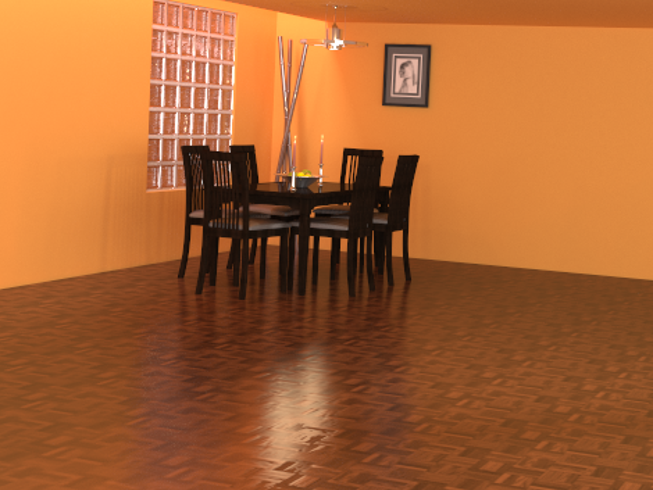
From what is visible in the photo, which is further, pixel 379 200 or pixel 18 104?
pixel 379 200

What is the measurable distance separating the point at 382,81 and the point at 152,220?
2.08m

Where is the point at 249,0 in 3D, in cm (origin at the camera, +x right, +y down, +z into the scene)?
(-48, -153, 772)

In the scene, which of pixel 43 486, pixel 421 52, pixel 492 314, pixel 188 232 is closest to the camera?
pixel 43 486

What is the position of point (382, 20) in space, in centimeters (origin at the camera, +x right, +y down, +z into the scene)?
(40, -161, 872)

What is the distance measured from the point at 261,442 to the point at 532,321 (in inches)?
110

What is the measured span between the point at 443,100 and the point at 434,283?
174cm

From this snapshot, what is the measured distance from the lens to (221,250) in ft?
29.3

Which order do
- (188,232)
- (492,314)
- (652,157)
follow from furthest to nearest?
1. (652,157)
2. (188,232)
3. (492,314)

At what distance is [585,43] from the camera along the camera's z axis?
27.5ft

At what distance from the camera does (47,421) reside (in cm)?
410

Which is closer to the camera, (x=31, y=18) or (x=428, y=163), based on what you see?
(x=31, y=18)

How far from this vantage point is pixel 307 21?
9.27 m

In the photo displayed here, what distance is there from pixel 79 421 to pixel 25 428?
0.59 feet

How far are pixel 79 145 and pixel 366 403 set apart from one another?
11.4 ft

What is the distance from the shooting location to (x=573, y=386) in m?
4.87

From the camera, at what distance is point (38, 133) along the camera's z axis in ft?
23.0

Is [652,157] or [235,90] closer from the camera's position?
[652,157]

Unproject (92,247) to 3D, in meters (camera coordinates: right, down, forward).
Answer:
(-1.40, 0.01, 7.55)

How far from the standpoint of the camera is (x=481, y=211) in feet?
28.9

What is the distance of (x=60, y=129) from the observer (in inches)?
282

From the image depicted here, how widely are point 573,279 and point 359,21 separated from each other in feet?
8.14

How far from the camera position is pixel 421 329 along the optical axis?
6042mm
